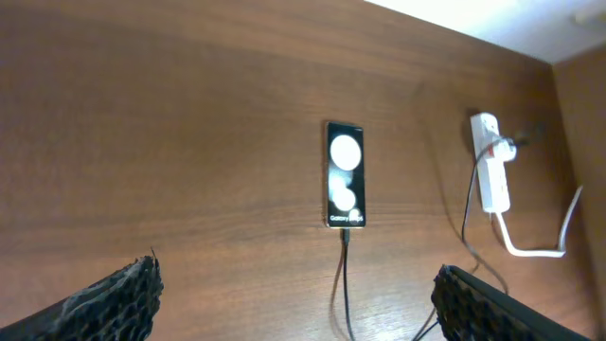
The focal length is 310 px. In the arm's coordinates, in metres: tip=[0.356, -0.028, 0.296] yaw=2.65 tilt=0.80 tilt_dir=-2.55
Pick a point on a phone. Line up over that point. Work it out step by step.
Phone: at (344, 162)
Where the gripper would land: (188, 250)
Error right in the image ≈ 0.220 m
Error up in the image ≈ 0.135 m
Image right, in the arm's axes = (cos(yaw), sin(yaw)) = (cos(2.65), sin(2.65)) = (-0.882, 0.472)
Image up, in the arm's axes = (-sin(yaw), cos(yaw)) = (-0.472, -0.882)
Move = error right × image right + error up × image up = 0.220 × (-0.882, 0.472) + 0.135 × (-0.472, -0.882) = (-0.258, -0.015) m
New position = tip + move = (0.356, -0.028) + (-0.258, -0.015) = (0.098, -0.043) m
Distance to move = √((-0.258)² + (-0.015)²) = 0.258 m
Lined up before the move (within 0.02 m)? 0.258 ≥ 0.02, so no
